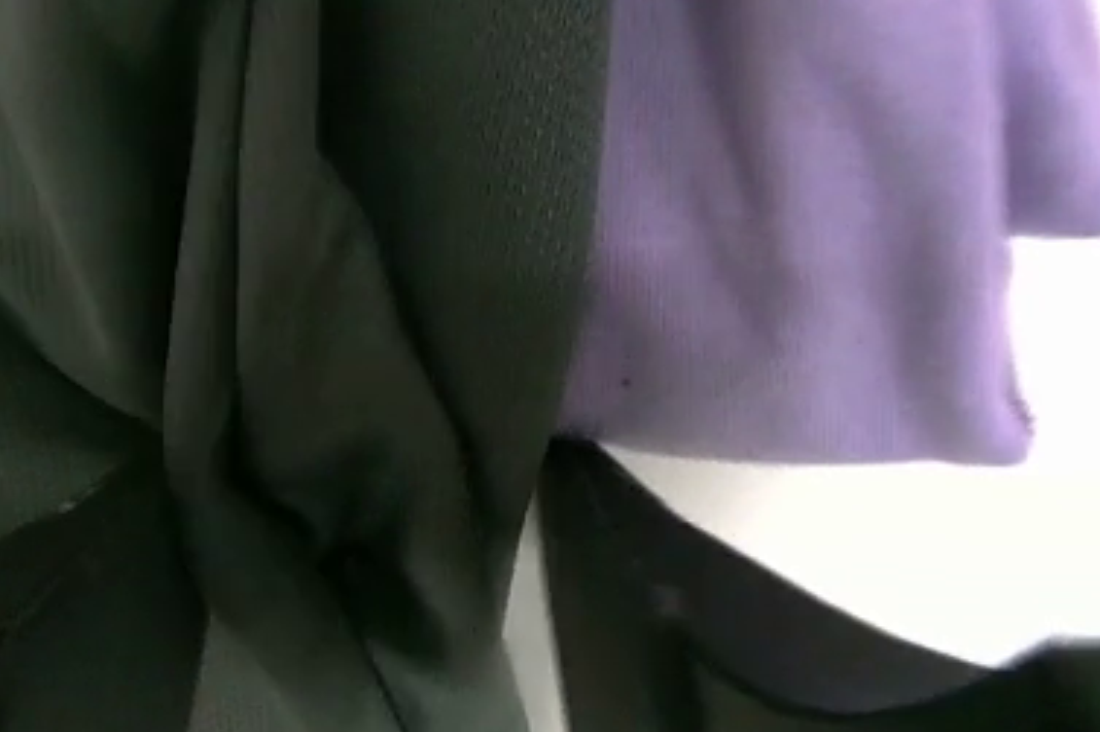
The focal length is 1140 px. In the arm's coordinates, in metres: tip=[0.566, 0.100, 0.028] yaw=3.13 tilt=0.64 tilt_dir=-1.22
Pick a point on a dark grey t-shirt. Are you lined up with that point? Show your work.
Dark grey t-shirt: at (345, 488)
Going straight down, the gripper lands at: (374, 454)
Offset right in the picture ~ 0.004 m
Offset up in the picture ~ 0.006 m (measured parallel to the ground, though from here the point appears below the landing spot)
Picture right, in the arm's axes = (cos(yaw), sin(yaw)) = (cos(3.13), sin(3.13)) = (-1.000, 0.012)
Picture up, in the arm's axes = (-sin(yaw), cos(yaw)) = (-0.012, -1.000)
Move = offset right * picture right + offset up * picture up = 0.004 * (-1.000, 0.012) + 0.006 * (-0.012, -1.000) = (-0.004, -0.006) m
Goal = tip + move = (0.566, 0.100) + (-0.004, -0.006) = (0.562, 0.094) m
Length of the move = sqrt((-0.004)**2 + (-0.006)**2) = 0.007 m
Lined up (within 0.02 m)? 0.007 < 0.02, so yes
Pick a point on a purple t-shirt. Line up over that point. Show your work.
Purple t-shirt: at (841, 138)
Going straight down, the gripper lands at: (374, 454)
Offset right in the picture ~ 0.052 m
Offset up in the picture ~ 0.045 m
Picture right, in the arm's axes = (cos(yaw), sin(yaw)) = (cos(3.13), sin(3.13)) = (-1.000, 0.012)
Picture up, in the arm's axes = (-sin(yaw), cos(yaw)) = (-0.012, -1.000)
Move = offset right * picture right + offset up * picture up = 0.052 * (-1.000, 0.012) + 0.045 * (-0.012, -1.000) = (-0.053, -0.044) m
Goal = tip + move = (0.566, 0.100) + (-0.053, -0.044) = (0.513, 0.056) m
Length of the move = sqrt((-0.053)**2 + (-0.044)**2) = 0.069 m
Already lined up (within 0.02 m)? 0.069 >= 0.02, so no
